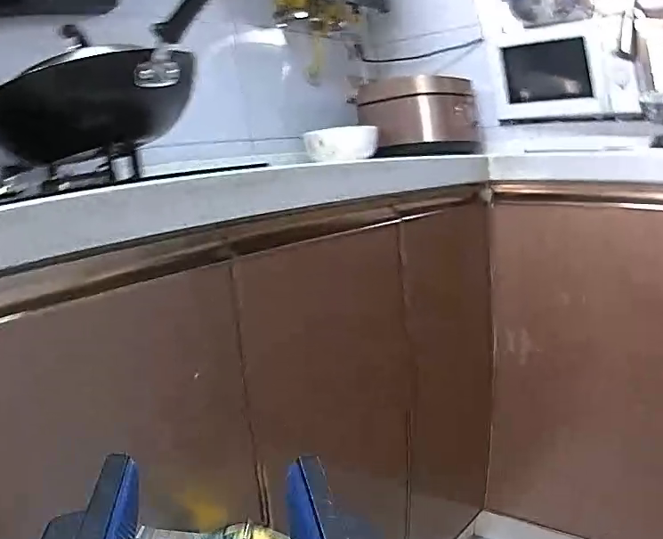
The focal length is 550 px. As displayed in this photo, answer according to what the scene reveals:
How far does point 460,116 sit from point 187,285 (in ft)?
3.47

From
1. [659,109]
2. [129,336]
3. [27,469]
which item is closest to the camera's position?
[27,469]

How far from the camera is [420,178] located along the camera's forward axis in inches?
29.62

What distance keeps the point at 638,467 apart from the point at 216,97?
3.765 ft

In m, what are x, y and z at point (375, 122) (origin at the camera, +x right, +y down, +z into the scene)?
(0.122, -0.372, 1.366)

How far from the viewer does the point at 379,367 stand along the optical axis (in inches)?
27.89

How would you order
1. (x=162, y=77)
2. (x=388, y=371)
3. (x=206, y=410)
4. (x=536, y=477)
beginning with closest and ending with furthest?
(x=206, y=410) < (x=162, y=77) < (x=388, y=371) < (x=536, y=477)

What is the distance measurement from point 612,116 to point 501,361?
0.72m

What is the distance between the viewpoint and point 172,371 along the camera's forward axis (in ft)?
1.50

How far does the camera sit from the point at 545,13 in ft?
4.16

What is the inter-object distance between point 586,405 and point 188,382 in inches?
29.29

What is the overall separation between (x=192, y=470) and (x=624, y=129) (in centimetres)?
127.1

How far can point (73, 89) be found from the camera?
570 millimetres

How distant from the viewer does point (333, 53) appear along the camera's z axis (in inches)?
58.60

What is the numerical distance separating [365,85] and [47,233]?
1.22 m

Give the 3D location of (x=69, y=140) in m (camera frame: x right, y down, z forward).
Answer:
(-0.323, -0.172, 0.627)

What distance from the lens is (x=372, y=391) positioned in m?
0.70

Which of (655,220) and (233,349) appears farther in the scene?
(655,220)

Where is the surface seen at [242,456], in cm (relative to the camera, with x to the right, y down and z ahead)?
(-8.6, 18.9, 52.7)

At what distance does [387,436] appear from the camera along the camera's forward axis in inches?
29.08

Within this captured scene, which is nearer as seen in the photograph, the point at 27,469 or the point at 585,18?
the point at 27,469

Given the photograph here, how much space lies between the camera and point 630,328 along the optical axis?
0.83m

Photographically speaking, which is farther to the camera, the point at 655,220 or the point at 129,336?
the point at 655,220
